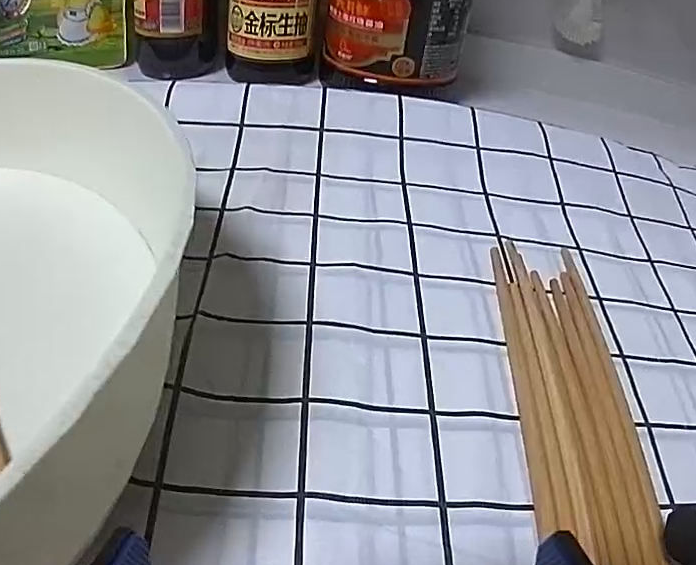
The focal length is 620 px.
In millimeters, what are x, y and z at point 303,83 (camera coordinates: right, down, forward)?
(-32, -146, 431)

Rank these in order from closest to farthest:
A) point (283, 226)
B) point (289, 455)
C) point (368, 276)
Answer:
point (289, 455) → point (368, 276) → point (283, 226)

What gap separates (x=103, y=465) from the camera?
0.132m

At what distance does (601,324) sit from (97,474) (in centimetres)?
22.8

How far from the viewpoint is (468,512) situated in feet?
0.615

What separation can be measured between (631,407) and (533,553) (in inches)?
3.46

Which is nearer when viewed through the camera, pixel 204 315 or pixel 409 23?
pixel 204 315

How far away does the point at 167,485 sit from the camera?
18.2cm

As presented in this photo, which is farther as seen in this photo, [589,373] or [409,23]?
[409,23]

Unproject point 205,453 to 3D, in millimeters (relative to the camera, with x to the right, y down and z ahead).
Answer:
(-47, 56, 193)

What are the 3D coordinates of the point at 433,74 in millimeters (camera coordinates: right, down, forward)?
(57, -142, 398)

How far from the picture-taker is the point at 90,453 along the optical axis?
4.74 inches

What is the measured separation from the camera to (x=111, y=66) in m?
0.439

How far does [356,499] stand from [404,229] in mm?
151

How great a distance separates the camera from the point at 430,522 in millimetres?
184

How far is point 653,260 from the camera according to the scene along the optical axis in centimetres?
31.6

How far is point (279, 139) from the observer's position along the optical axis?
13.66 inches

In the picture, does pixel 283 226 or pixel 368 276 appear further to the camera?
pixel 283 226

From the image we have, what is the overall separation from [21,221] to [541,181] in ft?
0.915

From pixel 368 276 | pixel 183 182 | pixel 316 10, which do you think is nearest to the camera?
pixel 183 182

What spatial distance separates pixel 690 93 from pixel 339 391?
476 mm

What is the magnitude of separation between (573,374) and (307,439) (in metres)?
0.113

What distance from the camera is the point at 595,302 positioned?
0.282 meters
